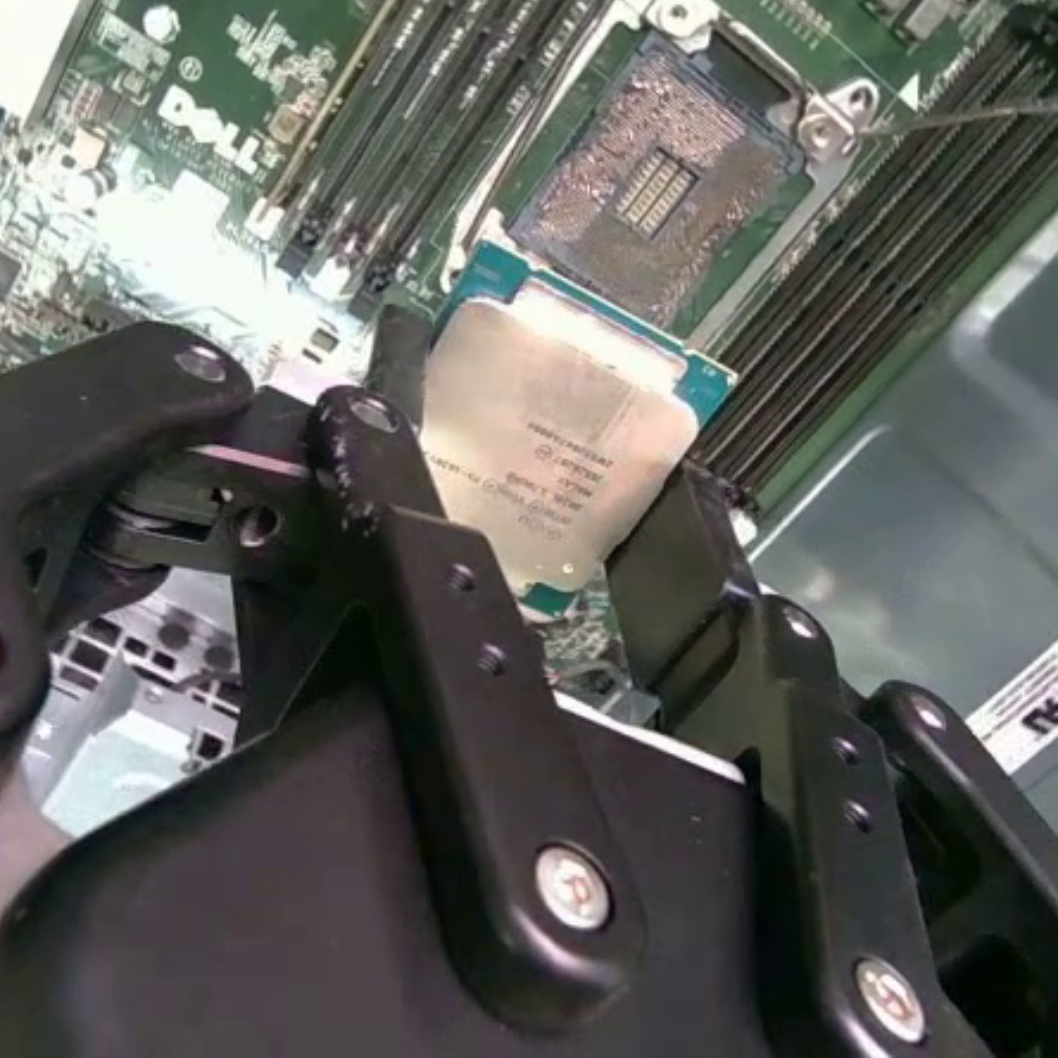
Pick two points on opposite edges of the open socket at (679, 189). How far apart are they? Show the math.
Actual size ≈ 4.9 cm
Edge pixels: (588, 123), (740, 234)
Apparent size = sqrt((740 - 588)^2 + (234 - 123)^2) = 188 px
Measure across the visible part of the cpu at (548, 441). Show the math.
Actual size ≈ 4.2 cm
Edge pixels: (425, 364), (649, 504)
Apparent size = sqrt((649 - 425)^2 + (504 - 364)^2) = 264 px
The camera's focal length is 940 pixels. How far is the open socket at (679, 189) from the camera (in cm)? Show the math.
Depth = focal length * actual size / apparent size = 940 * 4.9 / 188 = 24.5 cm
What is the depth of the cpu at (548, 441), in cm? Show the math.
Depth = focal length * actual size / apparent size = 940 * 4.2 / 264 = 15.0 cm
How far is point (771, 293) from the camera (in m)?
0.255
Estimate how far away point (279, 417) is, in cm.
11.4
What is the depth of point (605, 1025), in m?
0.062
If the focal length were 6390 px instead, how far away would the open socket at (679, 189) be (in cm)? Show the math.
Depth = focal length * actual size / apparent size = 6390 * 4.9 / 188 = 166.5 cm
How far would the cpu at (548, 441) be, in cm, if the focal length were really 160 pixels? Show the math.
Depth = focal length * actual size / apparent size = 160 * 4.2 / 264 = 2.5 cm
